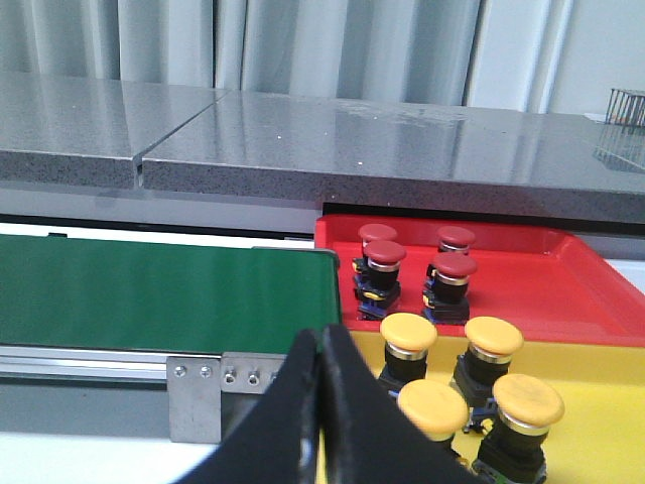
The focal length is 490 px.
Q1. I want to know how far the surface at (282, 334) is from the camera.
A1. about 0.328 meters

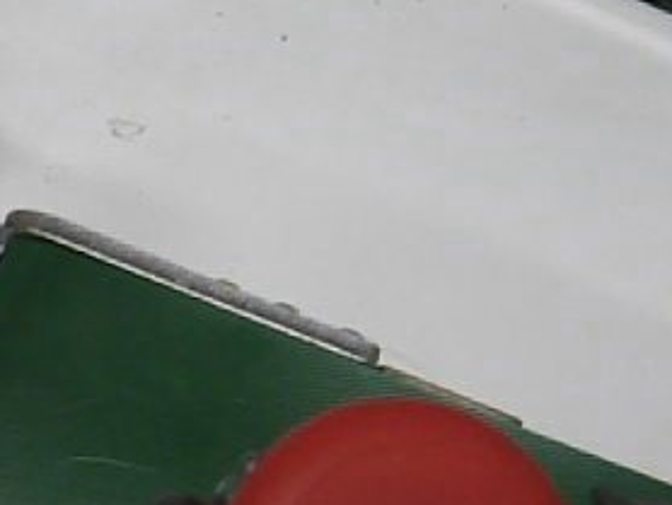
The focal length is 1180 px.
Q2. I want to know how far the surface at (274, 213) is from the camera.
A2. about 0.331 meters

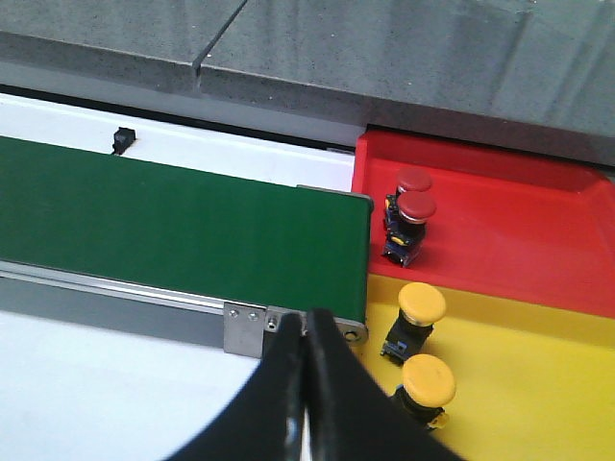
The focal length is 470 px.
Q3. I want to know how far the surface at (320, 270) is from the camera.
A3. about 0.398 meters

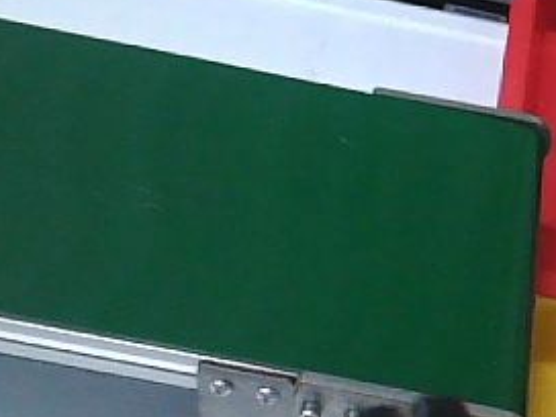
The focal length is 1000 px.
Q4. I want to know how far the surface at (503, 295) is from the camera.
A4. about 0.359 meters

